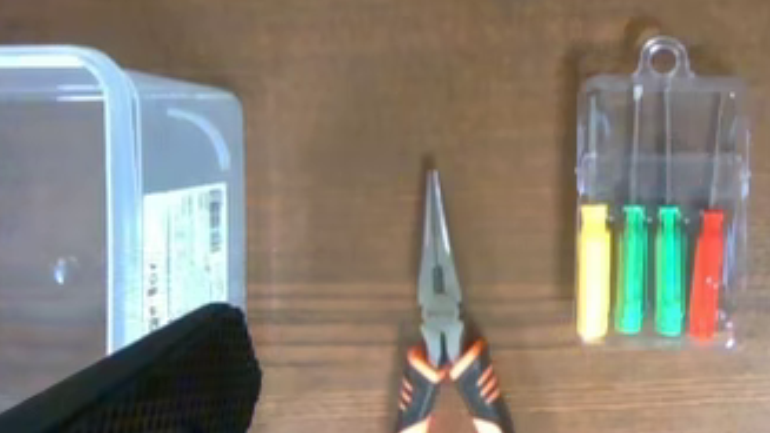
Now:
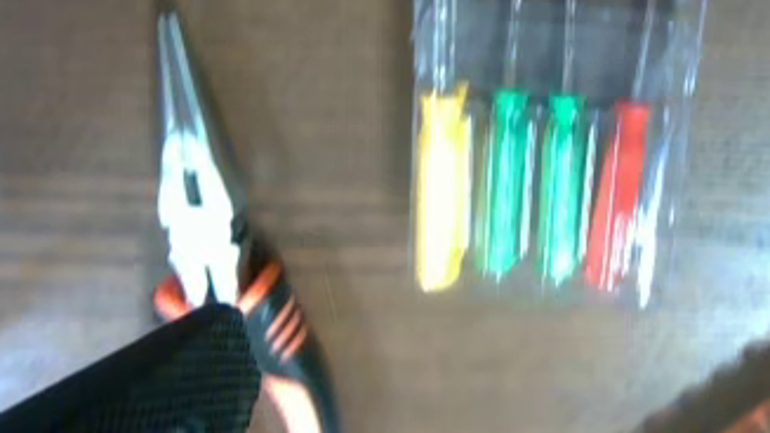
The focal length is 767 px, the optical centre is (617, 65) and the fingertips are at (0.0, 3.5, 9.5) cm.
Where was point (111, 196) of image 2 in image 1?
[382, 296]
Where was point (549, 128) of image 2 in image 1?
[658, 227]
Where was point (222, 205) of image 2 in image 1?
[455, 293]
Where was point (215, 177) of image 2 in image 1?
[452, 273]
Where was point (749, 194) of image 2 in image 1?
out of view
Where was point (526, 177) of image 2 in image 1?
[645, 262]
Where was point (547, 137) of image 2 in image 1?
[658, 234]
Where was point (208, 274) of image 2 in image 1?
[443, 338]
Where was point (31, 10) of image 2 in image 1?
[351, 176]
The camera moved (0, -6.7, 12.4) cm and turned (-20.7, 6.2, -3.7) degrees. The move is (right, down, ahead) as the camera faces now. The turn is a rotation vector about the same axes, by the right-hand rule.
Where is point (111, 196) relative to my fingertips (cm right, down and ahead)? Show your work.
Match in image 1: (382, 296)
Lens distortion: small
Corrected for the turn = (382, 296) rotated by (20.7, -6.2, 3.7) degrees = (292, -3)
Disparity in y = -3 − 196 = -199 px
Pixels from centre = -3 − 65 = -68 px
Depth = (focal length × move down − pixels from centre × move ahead) ÷ disparity = (767 × (-6.7) − (-68) × 12.4) ÷ (-199) = (-5138.9 − (-843.2)) ÷ (-199) = -4295.7 ÷ (-199) = 21.6 cm
Right of the camera ≈ -14.4 cm
Down from the camera ≈ 3.7 cm
From the fingertips = (right, down, depth) − fingertips = (-14.4, 3.7, 21.6) − (0.0, 3.5, 9.5) = (-14.4, 0.2, 12.1) cm
Between the fingers? no
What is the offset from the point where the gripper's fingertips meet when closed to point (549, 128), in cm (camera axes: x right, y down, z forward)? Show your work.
Match in image 1: (658, 227)
Lens distortion: small
Corrected for the turn = (658, 227) rotated by (20.7, -6.2, 3.7) degrees = (573, -54)
Disparity in y = -54 − 128 = -182 px
Pixels from centre = -54 − 65 = -119 px
Depth = (focal length × move down − pixels from centre × move ahead) ÷ disparity = (767 × (-6.7) − (-119) × 12.4) ÷ (-182) = (-5138.9 − (-1475.6)) ÷ (-182) = -3663.3 ÷ (-182) = 20.1 cm
Right of the camera = (x − centre x) × depth ÷ focal length = (549 − 617) × 20.1 ÷ 767 = -1.8 cm
Down from the camera = (y − centre y) × depth ÷ focal length = (128 − 65) × 20.1 ÷ 767 = 1.7 cm
From the fingertips = (right, down, depth) − fingertips = (-1.8, 1.7, 20.1) − (0.0, 3.5, 9.5) = (-1.8, -1.8, 10.6) cm
Between the fingers? no
